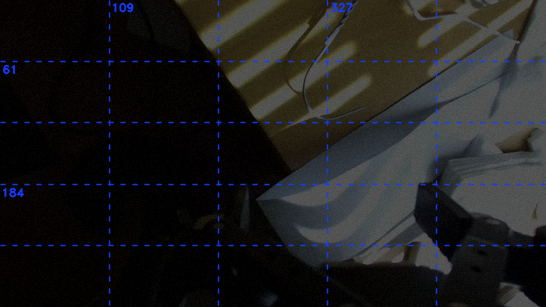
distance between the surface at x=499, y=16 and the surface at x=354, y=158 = 181 mm
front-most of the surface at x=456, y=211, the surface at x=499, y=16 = the surface at x=456, y=211
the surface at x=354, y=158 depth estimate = 252 mm
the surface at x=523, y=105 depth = 317 mm
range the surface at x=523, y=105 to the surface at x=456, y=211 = 271 mm
